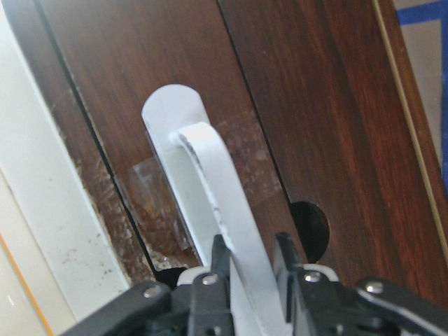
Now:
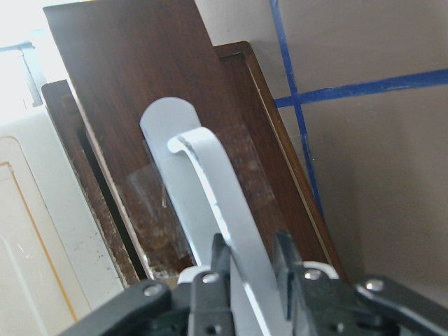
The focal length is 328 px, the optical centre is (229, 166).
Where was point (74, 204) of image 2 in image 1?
[59, 186]
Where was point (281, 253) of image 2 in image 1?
on the gripper
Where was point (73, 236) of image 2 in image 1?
[59, 240]
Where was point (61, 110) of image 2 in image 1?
[28, 12]
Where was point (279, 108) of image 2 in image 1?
[405, 27]
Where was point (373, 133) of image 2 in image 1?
out of view
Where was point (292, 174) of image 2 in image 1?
[415, 140]
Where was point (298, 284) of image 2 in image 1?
on the gripper
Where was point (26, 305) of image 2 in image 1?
out of view
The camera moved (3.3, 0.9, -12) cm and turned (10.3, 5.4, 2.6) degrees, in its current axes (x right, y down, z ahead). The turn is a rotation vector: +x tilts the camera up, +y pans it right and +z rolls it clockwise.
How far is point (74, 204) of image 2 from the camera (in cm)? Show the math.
Match in image 1: (59, 186)
Lens distortion: small
With the camera's turn undone = (59, 186) rotated by (-10.3, -5.4, -2.6) degrees = (14, 259)
Parallax in x = 14 - 74 = -60 px
Pixels from centre = 14 - 229 = -215 px
Depth = (focal length * move right - pixels from centre * move ahead) / parallax = (328 * 3.3 - (-215) * (-12)) / (-60) = (1082.4 - 2580) / (-60) = -1497.6 / (-60) = 25.0 cm
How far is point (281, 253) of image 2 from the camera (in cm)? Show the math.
Match in image 1: it moves with the camera, so can't triangulate
Depth ~ 12.9 cm
